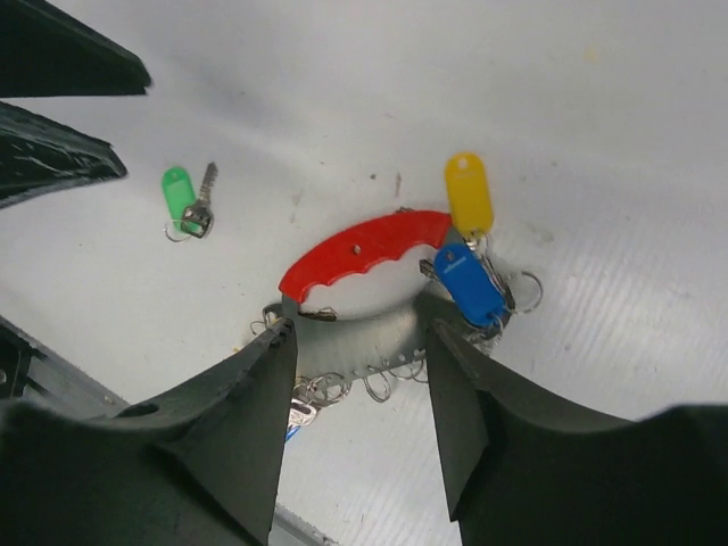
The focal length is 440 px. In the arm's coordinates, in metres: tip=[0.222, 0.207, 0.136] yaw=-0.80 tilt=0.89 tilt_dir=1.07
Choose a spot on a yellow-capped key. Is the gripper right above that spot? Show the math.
Yellow-capped key: at (466, 179)
Spot straight below the gripper: (431, 299)
Offset right in the picture ≈ 0.019 m
Offset up in the picture ≈ 0.068 m
Picture right, in the arm's axes = (cos(yaw), sin(yaw)) = (cos(-0.80), sin(-0.80)) = (0.697, -0.717)
Picture up, in the arm's axes = (-sin(yaw), cos(yaw)) = (0.717, 0.697)
Move = offset right × picture right + offset up × picture up = 0.019 × (0.697, -0.717) + 0.068 × (0.717, 0.697) = (0.062, 0.034) m
Goal = tip + move = (0.222, 0.207) + (0.062, 0.034) = (0.284, 0.241) m
Length of the move = √(0.062² + 0.034²) = 0.071 m
Lined up (within 0.02 m)? 0.071 ≥ 0.02, so no
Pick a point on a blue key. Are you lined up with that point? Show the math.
Blue key: at (461, 273)
Spot straight below the gripper: (431, 299)
Offset right in the picture ≈ 0.018 m
Offset up in the picture ≈ 0.016 m
Picture right, in the arm's axes = (cos(yaw), sin(yaw)) = (cos(-0.80), sin(-0.80)) = (0.697, -0.717)
Picture up, in the arm's axes = (-sin(yaw), cos(yaw)) = (0.717, 0.697)
Move = offset right × picture right + offset up × picture up = 0.018 × (0.697, -0.717) + 0.016 × (0.717, 0.697) = (0.024, -0.002) m
Goal = tip + move = (0.222, 0.207) + (0.024, -0.002) = (0.246, 0.205) m
Length of the move = √(0.024² + (-0.002)²) = 0.024 m
Lined up (within 0.02 m)? 0.024 ≥ 0.02, so no
